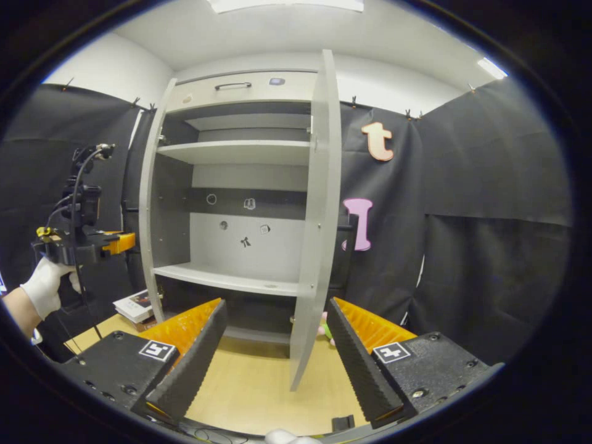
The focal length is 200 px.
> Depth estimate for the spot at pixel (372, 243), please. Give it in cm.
108.5
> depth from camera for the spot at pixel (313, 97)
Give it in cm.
43.3
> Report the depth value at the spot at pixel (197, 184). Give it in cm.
79.2
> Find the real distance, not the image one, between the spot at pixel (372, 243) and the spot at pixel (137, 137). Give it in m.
1.695
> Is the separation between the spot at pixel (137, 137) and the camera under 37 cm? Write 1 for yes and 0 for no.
0
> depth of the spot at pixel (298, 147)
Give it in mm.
506
